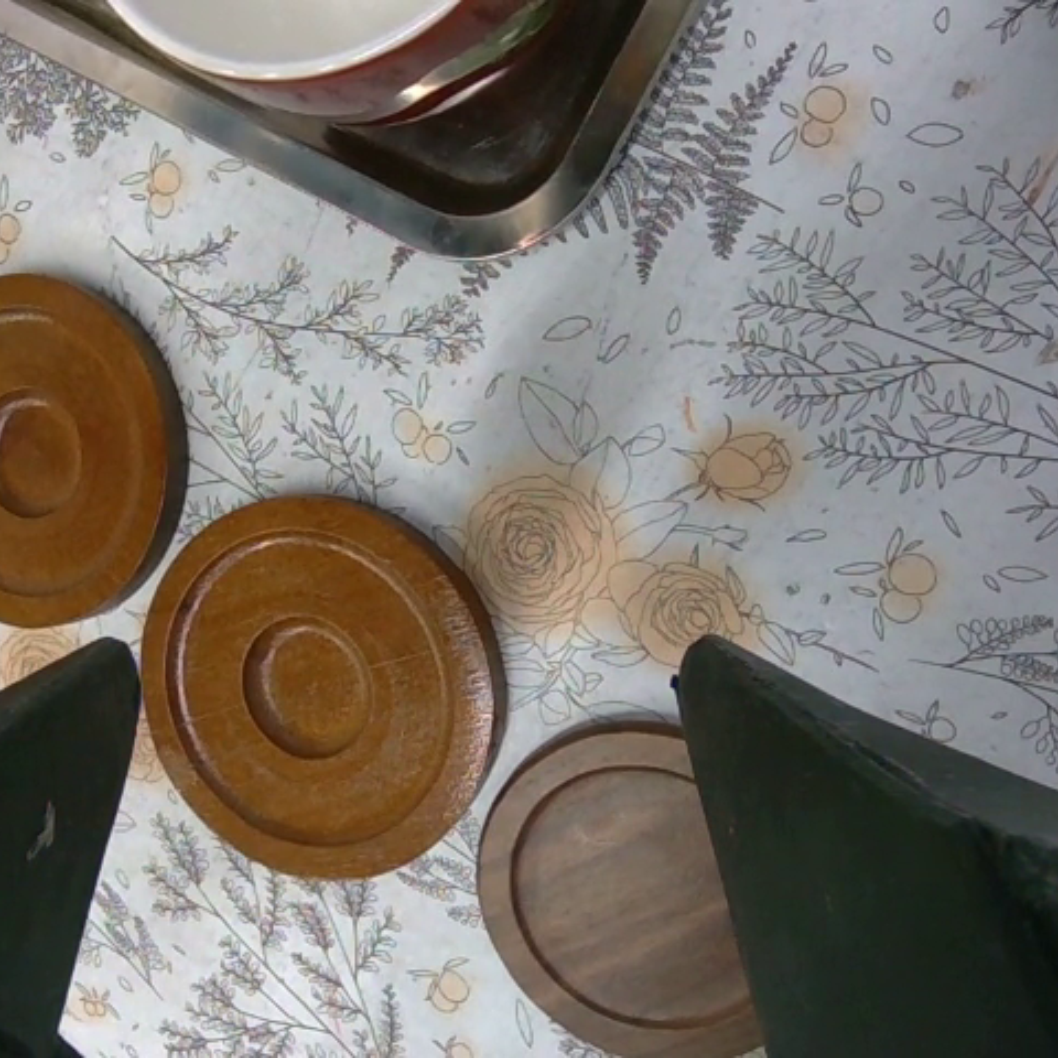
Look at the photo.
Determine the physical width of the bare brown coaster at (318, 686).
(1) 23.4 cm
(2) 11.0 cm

(2)

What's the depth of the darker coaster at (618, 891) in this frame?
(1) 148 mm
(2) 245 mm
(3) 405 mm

(2)

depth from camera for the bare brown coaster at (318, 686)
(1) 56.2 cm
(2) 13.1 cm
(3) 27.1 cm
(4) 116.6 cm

(3)

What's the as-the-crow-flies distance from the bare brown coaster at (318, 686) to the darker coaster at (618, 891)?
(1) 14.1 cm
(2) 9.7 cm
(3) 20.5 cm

(2)

